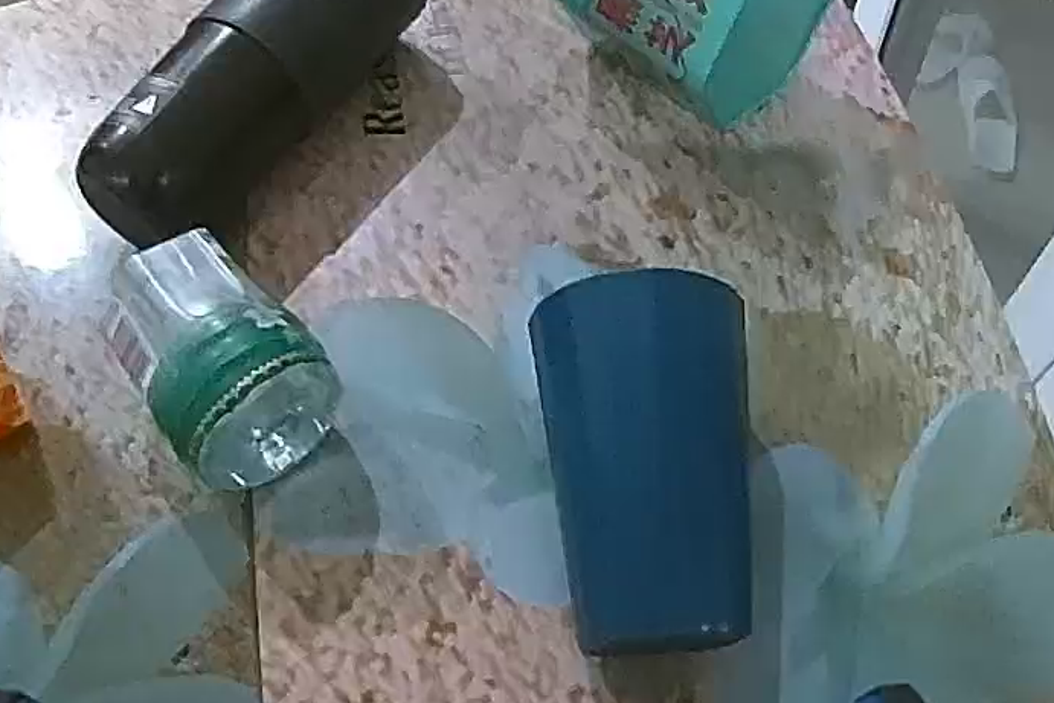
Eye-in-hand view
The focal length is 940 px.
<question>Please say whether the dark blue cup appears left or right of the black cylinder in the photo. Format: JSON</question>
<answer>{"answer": "right"}</answer>
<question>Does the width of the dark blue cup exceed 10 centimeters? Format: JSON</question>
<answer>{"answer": false}</answer>
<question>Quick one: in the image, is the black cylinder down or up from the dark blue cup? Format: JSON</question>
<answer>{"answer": "up"}</answer>
